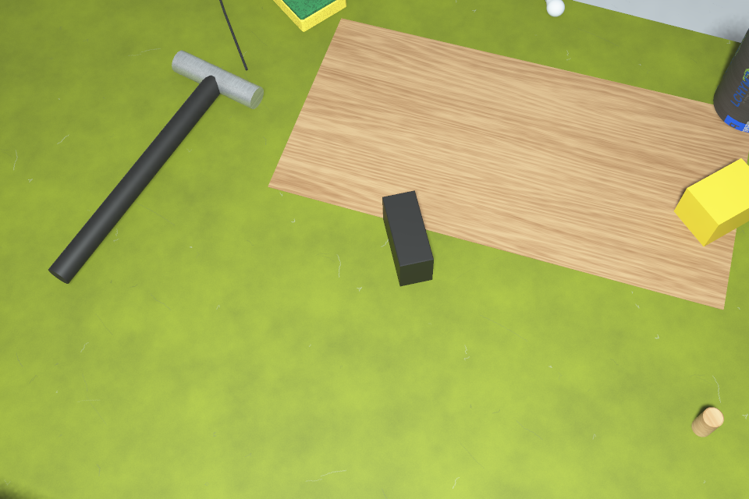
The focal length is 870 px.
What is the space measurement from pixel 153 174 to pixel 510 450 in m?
0.476

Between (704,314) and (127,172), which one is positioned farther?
(127,172)

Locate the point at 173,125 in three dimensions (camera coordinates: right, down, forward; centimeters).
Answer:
(-22.2, -13.7, 95.9)

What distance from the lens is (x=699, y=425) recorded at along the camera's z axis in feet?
2.616

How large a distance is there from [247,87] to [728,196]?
0.526 metres

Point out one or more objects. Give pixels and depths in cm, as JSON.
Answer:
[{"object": "block", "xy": [716, 203], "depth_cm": 86.9}, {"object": "hammer", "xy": [156, 155], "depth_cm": 94.4}]

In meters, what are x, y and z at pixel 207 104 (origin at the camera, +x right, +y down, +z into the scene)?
(-0.189, -0.164, 0.983)

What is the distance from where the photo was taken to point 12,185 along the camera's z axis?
3.150ft

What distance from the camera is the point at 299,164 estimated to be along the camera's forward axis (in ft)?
3.152

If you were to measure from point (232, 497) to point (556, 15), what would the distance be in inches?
25.97

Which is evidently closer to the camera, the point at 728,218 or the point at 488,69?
the point at 728,218

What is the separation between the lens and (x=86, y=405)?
84.5cm

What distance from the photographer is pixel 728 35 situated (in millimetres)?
1824

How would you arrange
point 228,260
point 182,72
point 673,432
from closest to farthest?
1. point 673,432
2. point 228,260
3. point 182,72

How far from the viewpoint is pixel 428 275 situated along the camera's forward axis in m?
0.881

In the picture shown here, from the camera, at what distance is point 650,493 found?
0.792 m

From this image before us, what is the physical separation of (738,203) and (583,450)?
294 mm

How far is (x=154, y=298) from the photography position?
2.933 feet
